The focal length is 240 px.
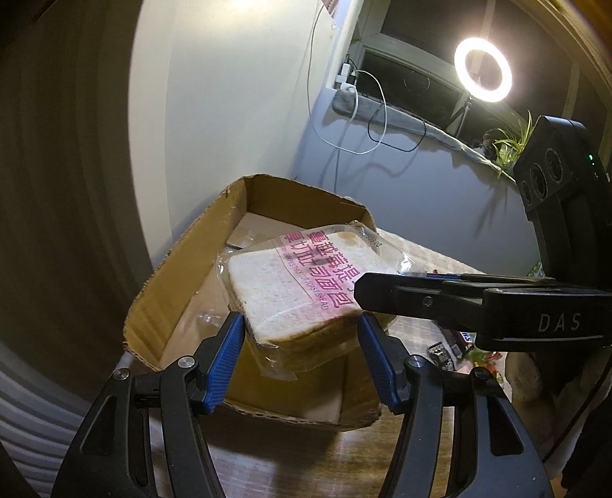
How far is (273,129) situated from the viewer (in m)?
0.375

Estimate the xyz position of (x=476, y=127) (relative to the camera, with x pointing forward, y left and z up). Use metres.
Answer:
(1.001, -1.087, 0.784)

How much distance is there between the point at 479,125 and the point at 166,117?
1.639 m

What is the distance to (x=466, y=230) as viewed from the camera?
0.724 meters

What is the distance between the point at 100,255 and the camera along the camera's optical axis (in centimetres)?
18.2

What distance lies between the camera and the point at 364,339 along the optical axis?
0.320 feet

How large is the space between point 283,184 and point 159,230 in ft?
0.567

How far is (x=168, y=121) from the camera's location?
0.443 ft

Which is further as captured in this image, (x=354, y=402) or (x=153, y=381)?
(x=354, y=402)

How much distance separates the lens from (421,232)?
0.789 metres

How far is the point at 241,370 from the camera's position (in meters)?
0.165

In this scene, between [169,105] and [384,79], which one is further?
[384,79]

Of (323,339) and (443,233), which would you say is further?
(443,233)

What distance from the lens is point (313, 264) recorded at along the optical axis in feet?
0.463

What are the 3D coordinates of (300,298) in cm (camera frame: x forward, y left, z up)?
(12.0, 0.1, -2.3)

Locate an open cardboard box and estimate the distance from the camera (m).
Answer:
(179, 264), 0.173 m

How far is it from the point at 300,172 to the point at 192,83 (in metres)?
0.664

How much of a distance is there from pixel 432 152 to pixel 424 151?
28 mm

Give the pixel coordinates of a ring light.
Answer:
[482, 71]
